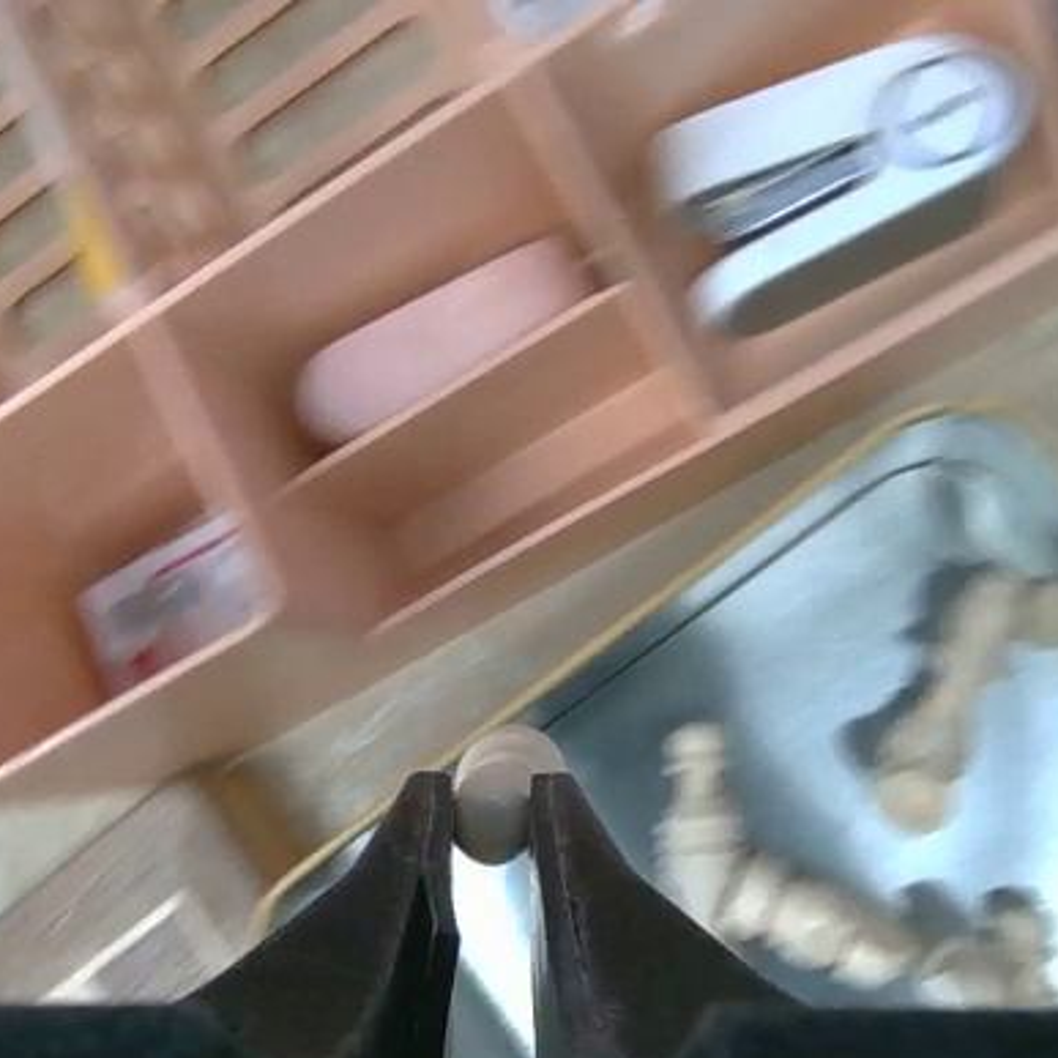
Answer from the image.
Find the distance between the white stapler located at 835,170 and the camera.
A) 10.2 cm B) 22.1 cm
B

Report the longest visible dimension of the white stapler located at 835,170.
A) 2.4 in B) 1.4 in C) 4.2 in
A

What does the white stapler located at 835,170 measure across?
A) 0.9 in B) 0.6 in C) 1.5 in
C

